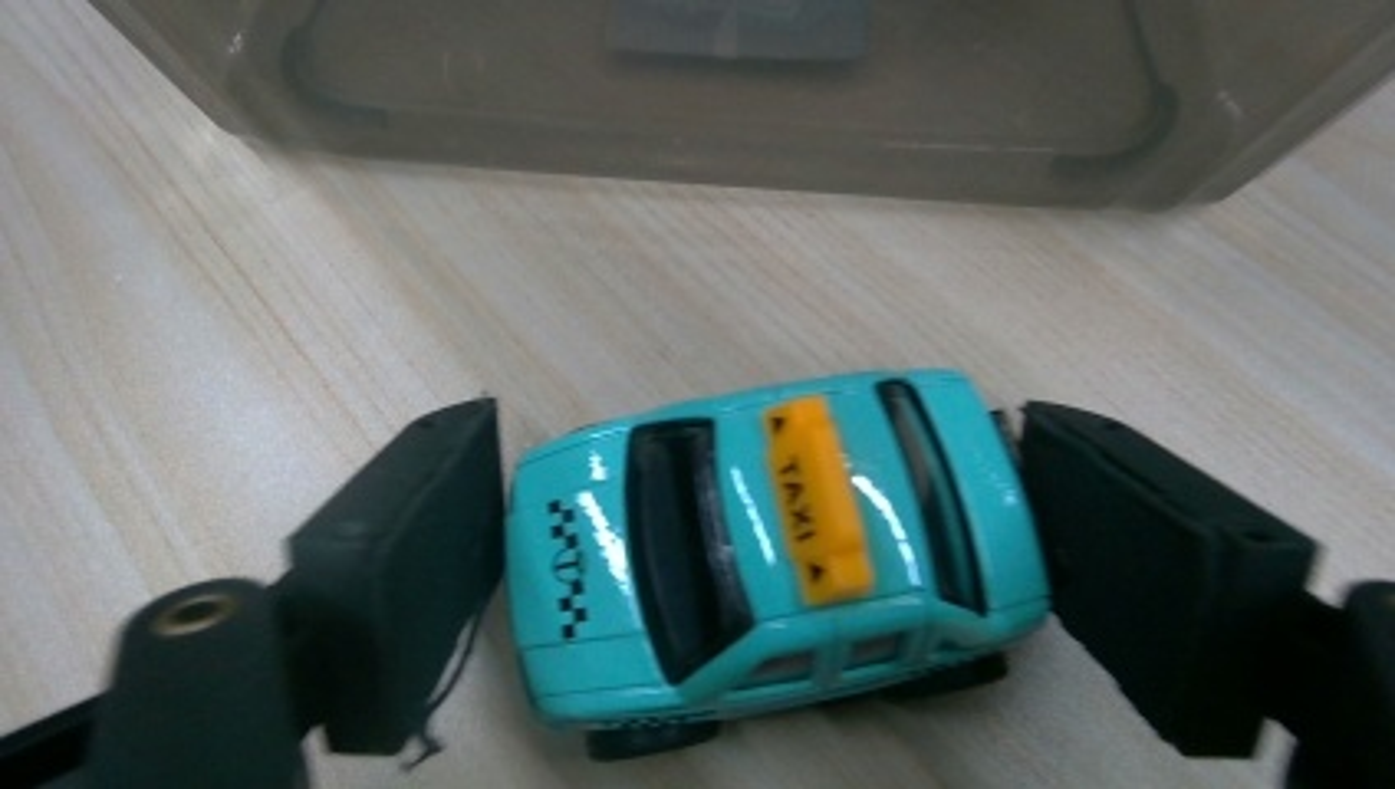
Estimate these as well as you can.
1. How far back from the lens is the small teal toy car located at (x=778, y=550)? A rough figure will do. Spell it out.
Seven centimetres.
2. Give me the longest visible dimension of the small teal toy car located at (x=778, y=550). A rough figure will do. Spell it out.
Six centimetres.
